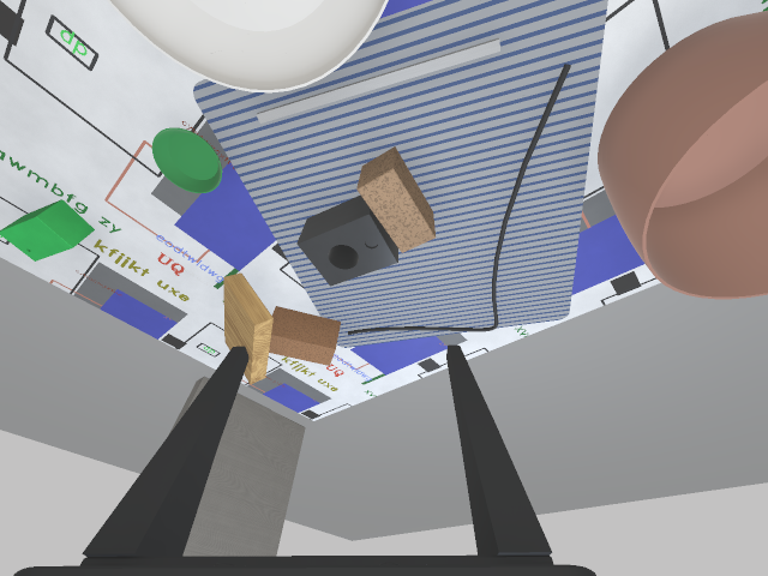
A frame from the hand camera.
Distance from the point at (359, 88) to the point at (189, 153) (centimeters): 19.8
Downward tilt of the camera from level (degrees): 47
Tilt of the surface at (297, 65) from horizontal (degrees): 28
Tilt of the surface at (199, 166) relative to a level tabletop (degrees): 0
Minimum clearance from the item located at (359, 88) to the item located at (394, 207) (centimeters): 5.7
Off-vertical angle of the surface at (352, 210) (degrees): 0
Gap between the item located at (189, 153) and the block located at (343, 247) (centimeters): 9.9
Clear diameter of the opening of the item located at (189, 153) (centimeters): 6.8
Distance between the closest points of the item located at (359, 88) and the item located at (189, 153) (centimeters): 5.7
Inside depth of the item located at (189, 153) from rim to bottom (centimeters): 1.3
